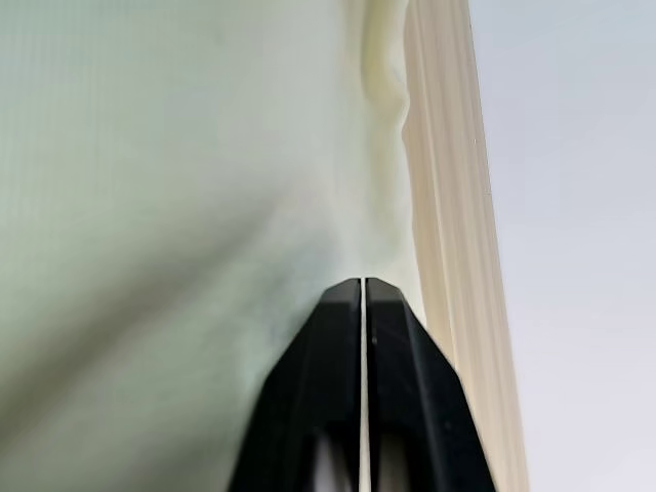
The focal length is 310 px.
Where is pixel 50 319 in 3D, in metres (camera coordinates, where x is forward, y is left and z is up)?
(0.079, 0.072, -0.014)

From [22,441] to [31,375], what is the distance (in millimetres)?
15

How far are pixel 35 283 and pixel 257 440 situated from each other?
0.07 meters

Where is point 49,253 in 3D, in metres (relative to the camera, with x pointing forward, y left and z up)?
(0.078, 0.071, 0.003)

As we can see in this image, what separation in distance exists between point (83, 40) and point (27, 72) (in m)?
0.02

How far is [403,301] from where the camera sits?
0.07m

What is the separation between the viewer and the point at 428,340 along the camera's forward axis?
0.07m

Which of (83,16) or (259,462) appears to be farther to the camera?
(83,16)

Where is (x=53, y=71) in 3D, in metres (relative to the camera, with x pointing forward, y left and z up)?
(0.079, 0.072, 0.050)

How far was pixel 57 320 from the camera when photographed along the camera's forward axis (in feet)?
0.27

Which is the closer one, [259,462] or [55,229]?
[259,462]

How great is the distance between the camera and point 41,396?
78 mm

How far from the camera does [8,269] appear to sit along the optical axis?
7.2 cm

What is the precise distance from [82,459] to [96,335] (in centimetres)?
3.2

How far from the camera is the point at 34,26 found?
0.07 m

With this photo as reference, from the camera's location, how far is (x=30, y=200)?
2.95 inches

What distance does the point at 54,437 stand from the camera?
0.08 metres

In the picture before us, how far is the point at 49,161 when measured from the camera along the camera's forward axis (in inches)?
3.09

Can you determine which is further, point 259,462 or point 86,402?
point 86,402

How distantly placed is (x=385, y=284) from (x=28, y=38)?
108 mm

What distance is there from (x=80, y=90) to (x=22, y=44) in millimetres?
15
